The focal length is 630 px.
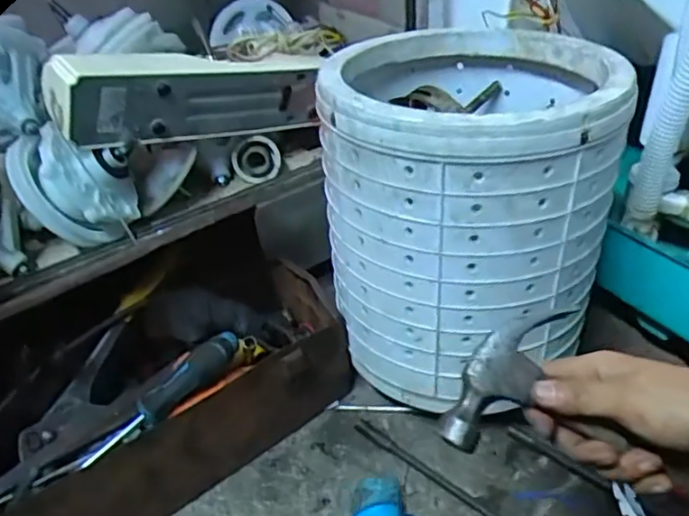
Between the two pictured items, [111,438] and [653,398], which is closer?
[653,398]

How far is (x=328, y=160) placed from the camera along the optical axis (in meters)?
0.594

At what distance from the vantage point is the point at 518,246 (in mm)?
533

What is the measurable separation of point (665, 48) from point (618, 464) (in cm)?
52.8

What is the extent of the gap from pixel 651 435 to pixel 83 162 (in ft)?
1.881

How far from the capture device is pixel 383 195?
537 mm

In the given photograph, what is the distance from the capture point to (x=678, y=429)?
325 millimetres

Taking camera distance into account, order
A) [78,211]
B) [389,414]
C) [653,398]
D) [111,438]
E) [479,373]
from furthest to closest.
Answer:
[389,414] > [78,211] > [111,438] > [479,373] > [653,398]

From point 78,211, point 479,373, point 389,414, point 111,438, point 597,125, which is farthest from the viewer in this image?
point 389,414

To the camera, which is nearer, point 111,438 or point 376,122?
point 376,122

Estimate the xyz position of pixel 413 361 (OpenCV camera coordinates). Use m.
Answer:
(0.068, 0.102, 0.625)

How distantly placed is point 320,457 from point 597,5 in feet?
1.928

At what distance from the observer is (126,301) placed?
0.625 meters

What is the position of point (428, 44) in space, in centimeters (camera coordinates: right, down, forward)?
(9.2, -23.4, 69.2)

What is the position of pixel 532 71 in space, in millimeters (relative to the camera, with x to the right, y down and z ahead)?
(205, -204, 691)

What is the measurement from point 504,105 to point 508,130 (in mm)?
287

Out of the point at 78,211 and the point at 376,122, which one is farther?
the point at 78,211

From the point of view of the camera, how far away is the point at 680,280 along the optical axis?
2.191 feet

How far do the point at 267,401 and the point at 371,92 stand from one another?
13.94 inches

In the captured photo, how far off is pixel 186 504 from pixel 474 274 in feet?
1.220

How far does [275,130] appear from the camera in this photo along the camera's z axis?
2.658 feet

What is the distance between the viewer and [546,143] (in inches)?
19.07

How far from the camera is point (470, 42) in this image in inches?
27.20
